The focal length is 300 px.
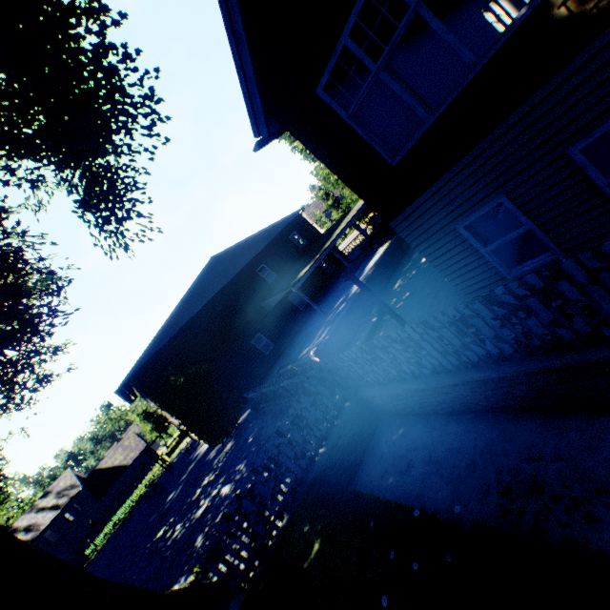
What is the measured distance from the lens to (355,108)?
572cm

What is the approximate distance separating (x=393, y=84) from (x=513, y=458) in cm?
634

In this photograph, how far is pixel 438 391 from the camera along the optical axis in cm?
604

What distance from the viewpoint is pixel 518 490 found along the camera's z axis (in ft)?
14.2

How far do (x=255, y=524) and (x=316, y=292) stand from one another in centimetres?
2176

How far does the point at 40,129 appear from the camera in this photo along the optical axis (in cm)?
1302

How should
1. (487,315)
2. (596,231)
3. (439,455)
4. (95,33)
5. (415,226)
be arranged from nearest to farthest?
(487,315), (596,231), (439,455), (415,226), (95,33)

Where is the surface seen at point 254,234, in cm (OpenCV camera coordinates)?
(-429, -600, 2612)

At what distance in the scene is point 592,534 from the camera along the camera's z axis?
3396 millimetres

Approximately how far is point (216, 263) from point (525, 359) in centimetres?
2279

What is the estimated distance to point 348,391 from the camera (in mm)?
8367

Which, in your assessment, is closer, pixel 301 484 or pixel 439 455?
pixel 439 455

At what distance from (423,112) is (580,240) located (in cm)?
346

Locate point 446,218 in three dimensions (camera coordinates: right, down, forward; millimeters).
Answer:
(2882, -1757, 6211)

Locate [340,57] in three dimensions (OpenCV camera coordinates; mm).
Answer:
(782, -5414, 6676)

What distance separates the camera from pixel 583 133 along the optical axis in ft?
14.1

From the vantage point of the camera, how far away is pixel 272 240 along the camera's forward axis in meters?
27.3

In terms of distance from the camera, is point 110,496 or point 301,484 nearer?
point 301,484

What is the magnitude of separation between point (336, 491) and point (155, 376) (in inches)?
684

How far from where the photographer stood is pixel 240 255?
25.5 m

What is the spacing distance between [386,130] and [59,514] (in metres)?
69.3

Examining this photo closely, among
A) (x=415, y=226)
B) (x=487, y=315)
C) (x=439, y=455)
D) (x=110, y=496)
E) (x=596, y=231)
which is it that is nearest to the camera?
(x=487, y=315)

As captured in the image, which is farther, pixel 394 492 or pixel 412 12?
pixel 394 492
